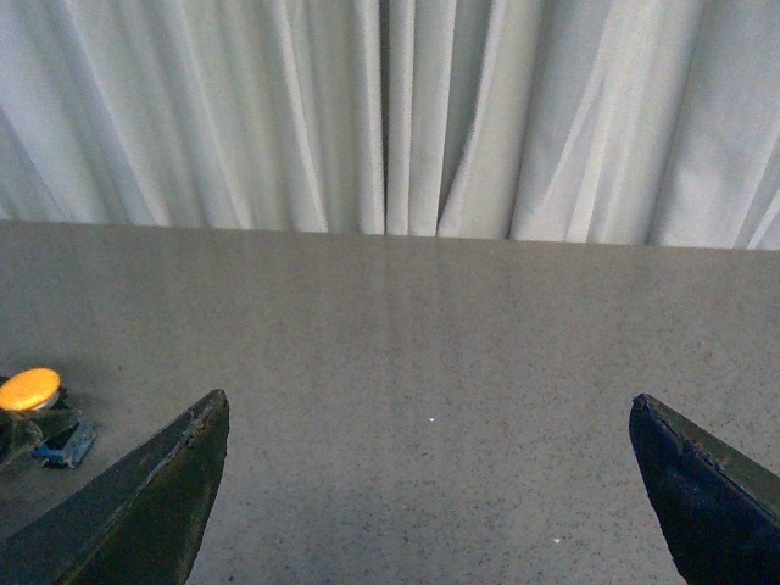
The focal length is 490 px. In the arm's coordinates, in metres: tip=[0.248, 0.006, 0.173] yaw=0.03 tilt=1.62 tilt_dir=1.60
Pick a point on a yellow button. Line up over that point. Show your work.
Yellow button: at (28, 390)
Spot straight below the gripper: below the image
Offset right in the image ≈ -0.270 m
Offset up in the image ≈ 0.196 m
Image right, in the arm's axes = (cos(yaw), sin(yaw)) = (cos(0.03), sin(0.03)) = (1.000, 0.030)
Image up, in the arm's axes = (-sin(yaw), cos(yaw)) = (-0.030, 1.000)
Move = offset right × image right + offset up × image up = -0.270 × (1.000, 0.030) + 0.196 × (-0.030, 1.000) = (-0.276, 0.188) m
New position = tip + move = (0.248, 0.006) + (-0.276, 0.188) = (-0.028, 0.194) m
Length of the move = √((-0.276)² + 0.188²) = 0.334 m
Lined up before moving (within 0.02 m)? 0.334 ≥ 0.02, so no
